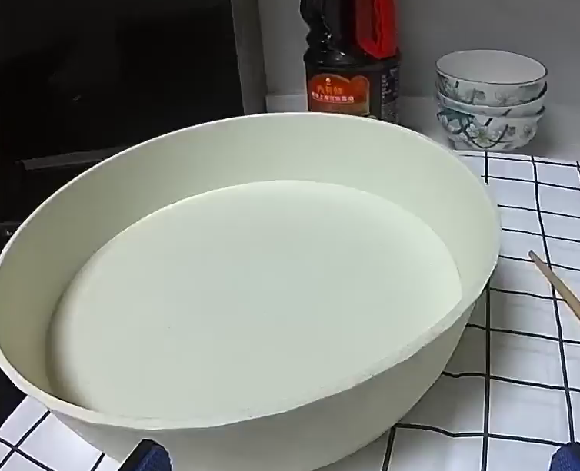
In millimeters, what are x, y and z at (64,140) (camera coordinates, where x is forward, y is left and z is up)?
(610, 321, 143)

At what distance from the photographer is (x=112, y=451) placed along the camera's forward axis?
0.172m

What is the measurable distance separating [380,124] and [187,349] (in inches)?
8.12

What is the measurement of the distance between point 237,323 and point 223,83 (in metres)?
0.340

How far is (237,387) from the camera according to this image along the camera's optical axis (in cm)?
21.9

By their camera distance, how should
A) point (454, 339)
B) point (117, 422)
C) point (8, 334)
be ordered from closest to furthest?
point (117, 422), point (454, 339), point (8, 334)

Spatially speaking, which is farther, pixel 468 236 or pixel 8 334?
pixel 468 236

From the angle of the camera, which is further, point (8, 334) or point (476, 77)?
point (476, 77)

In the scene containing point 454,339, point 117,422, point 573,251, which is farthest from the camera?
point 573,251

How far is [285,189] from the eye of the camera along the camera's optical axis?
1.247 feet

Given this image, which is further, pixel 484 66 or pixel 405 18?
pixel 405 18

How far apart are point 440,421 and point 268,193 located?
0.227 m

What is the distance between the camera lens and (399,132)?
0.323 metres

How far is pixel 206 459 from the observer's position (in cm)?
15.7

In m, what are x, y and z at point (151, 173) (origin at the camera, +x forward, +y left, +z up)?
(0.370, 0.112, 0.052)

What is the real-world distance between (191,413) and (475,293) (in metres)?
0.139

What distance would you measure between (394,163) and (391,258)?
0.261ft

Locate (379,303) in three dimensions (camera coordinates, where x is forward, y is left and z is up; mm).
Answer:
(259, -50, -38)

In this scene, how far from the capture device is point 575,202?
370 mm

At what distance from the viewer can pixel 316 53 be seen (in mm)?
458

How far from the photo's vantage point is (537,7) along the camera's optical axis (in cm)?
44.1

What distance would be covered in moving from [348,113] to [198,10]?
0.203 m

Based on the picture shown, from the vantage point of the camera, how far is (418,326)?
24.1 centimetres
